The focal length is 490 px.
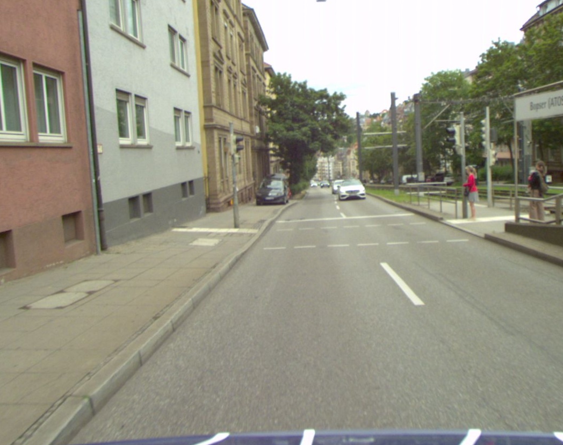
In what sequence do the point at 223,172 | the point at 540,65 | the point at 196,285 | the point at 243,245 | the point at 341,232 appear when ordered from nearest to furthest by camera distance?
the point at 196,285
the point at 243,245
the point at 341,232
the point at 223,172
the point at 540,65

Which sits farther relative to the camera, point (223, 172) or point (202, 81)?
point (223, 172)

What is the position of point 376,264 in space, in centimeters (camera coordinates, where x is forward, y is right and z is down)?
(962, 191, 80)

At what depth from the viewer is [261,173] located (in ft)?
140

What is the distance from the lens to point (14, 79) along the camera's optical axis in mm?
7778

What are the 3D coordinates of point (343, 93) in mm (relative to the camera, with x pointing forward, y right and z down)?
(44172, 5819, -11948)

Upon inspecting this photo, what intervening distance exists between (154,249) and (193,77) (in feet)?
31.8

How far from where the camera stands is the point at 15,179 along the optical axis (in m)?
7.57

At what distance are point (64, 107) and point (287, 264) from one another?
16.9ft

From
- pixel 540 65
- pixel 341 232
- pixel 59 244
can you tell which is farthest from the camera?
pixel 540 65

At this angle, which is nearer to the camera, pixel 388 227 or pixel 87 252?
pixel 87 252

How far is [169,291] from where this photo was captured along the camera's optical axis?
7.29 m

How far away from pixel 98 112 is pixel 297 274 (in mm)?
5543

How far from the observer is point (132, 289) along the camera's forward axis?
24.7 feet

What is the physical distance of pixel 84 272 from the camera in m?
9.03

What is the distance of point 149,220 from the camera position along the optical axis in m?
13.5

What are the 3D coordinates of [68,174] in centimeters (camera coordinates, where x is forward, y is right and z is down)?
(916, -385, -90)

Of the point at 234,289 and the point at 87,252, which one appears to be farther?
the point at 87,252

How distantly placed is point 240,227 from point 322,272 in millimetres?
7014

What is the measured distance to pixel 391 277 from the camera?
838cm

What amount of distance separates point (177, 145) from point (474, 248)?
10.4 metres

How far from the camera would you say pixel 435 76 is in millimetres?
58007

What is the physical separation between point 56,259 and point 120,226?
9.18 ft
